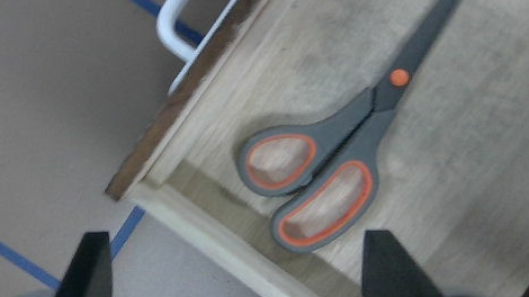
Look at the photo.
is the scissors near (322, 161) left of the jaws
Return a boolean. false
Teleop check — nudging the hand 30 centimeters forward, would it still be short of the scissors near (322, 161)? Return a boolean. false
